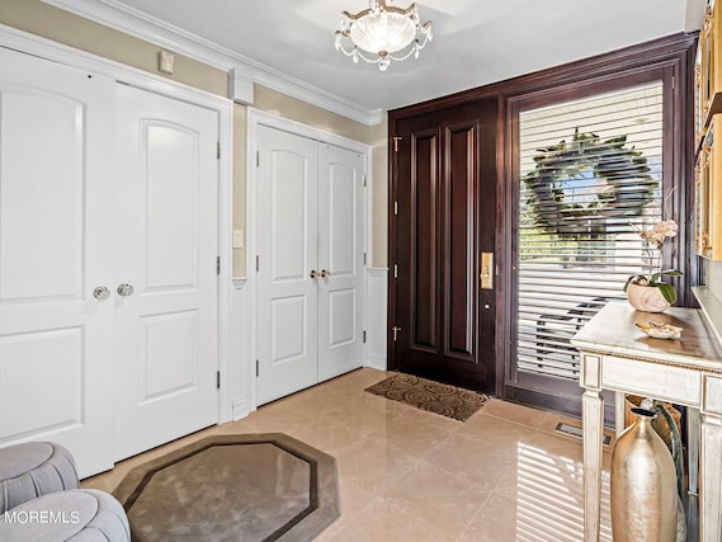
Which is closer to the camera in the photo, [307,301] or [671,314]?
[671,314]

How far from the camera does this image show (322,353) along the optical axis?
143 inches

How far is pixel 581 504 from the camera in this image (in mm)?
1930

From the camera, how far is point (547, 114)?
299cm

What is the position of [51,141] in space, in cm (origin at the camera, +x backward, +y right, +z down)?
(-199, -153, -64)

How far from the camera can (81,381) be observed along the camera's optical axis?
2.13 meters

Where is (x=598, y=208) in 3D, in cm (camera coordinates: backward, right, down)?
(-274, 160, -42)

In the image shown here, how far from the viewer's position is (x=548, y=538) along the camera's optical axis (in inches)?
67.2

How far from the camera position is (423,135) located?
3657 mm

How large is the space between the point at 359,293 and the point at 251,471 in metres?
2.08

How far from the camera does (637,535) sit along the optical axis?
1.42 m

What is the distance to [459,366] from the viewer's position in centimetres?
346

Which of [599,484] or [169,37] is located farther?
[169,37]

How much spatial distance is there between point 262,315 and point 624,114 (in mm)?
2883

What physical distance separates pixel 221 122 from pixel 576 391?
310cm

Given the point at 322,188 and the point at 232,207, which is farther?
the point at 322,188

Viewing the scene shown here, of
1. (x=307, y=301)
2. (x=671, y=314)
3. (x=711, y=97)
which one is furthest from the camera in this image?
(x=307, y=301)

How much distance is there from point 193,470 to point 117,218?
145cm

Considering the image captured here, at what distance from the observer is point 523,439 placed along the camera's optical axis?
2562 mm

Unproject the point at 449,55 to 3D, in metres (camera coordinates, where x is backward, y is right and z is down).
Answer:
(-2.76, 0.60, -1.47)

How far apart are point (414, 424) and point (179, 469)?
1484 mm

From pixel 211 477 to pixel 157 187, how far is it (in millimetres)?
1678

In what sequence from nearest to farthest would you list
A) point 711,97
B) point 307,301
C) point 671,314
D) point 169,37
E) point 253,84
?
point 711,97 < point 671,314 < point 169,37 < point 253,84 < point 307,301
